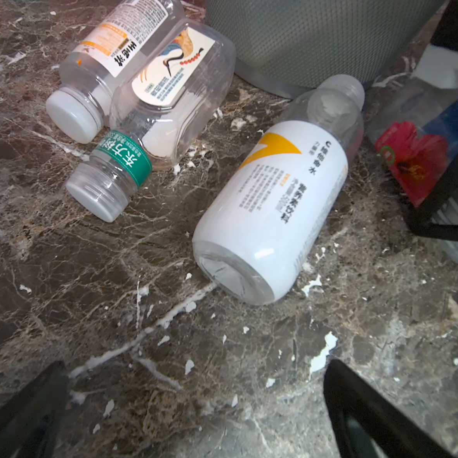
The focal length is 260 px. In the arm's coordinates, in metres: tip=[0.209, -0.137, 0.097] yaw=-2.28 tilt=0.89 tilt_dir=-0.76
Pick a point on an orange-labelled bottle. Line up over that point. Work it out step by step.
Orange-labelled bottle: pixel (106, 60)
Spot straight below the gripper: (183, 364)
Error right in the image: about -0.060 m
Error up in the image: about 0.195 m
Image right, in the arm's axes = (cos(yaw), sin(yaw)) = (cos(-2.28), sin(-2.28)) = (-0.651, -0.759)
Image up, in the arm's axes = (-sin(yaw), cos(yaw)) = (0.759, -0.651)
Move = error right * image right + error up * image up = -0.060 * (-0.651, -0.759) + 0.195 * (0.759, -0.651) = (0.187, -0.081) m
Goal = tip + move = (0.209, -0.137) + (0.187, -0.081) = (0.396, -0.218) m
Length of the move = sqrt(0.187^2 + (-0.081)^2) = 0.204 m
Lined up before the move (within 0.02 m)? 0.204 >= 0.02, so no
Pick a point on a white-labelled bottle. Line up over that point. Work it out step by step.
White-labelled bottle: pixel (272, 210)
Spot straight below the gripper: (183, 364)
Error right in the image: about 0.046 m
Error up in the image: about 0.072 m
Image right, in the arm's axes = (cos(yaw), sin(yaw)) = (cos(-2.28), sin(-2.28)) = (-0.651, -0.759)
Image up, in the arm's axes = (-sin(yaw), cos(yaw)) = (0.759, -0.651)
Move = error right * image right + error up * image up = 0.046 * (-0.651, -0.759) + 0.072 * (0.759, -0.651) = (0.025, -0.082) m
Goal = tip + move = (0.209, -0.137) + (0.025, -0.082) = (0.234, -0.219) m
Length of the move = sqrt(0.025^2 + (-0.082)^2) = 0.086 m
Lined up before the move (within 0.02 m)? 0.086 >= 0.02, so no
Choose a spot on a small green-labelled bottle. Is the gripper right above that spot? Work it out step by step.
Small green-labelled bottle: pixel (113, 175)
Spot straight below the gripper: (183, 364)
Error right in the image: about -0.048 m
Error up in the image: about 0.109 m
Image right, in the arm's axes = (cos(yaw), sin(yaw)) = (cos(-2.28), sin(-2.28)) = (-0.651, -0.759)
Image up, in the arm's axes = (-sin(yaw), cos(yaw)) = (0.759, -0.651)
Move = error right * image right + error up * image up = -0.048 * (-0.651, -0.759) + 0.109 * (0.759, -0.651) = (0.114, -0.035) m
Goal = tip + move = (0.209, -0.137) + (0.114, -0.035) = (0.323, -0.172) m
Length of the move = sqrt(0.114^2 + (-0.035)^2) = 0.119 m
Lined up (within 0.02 m)? 0.119 >= 0.02, so no
